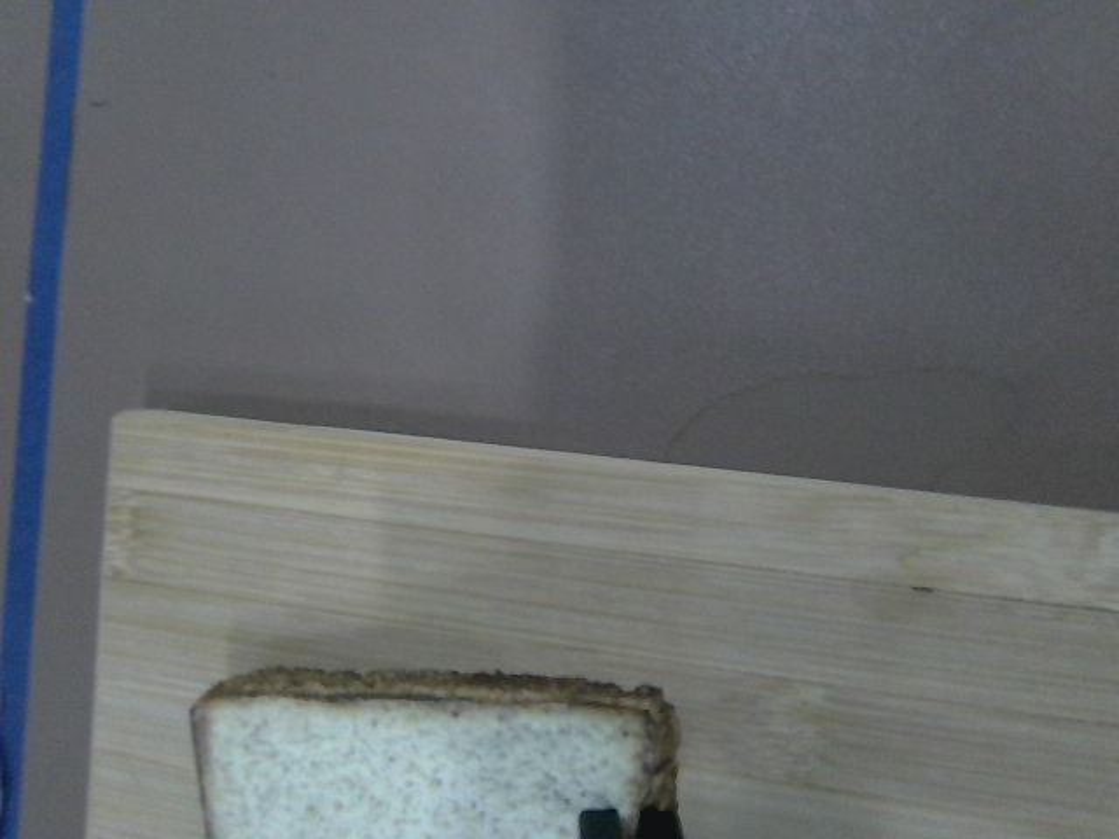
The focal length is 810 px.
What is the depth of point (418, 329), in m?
0.206
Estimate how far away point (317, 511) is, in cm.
19.3
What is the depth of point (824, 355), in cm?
18.9
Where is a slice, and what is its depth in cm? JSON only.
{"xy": [422, 771], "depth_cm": 16.5}
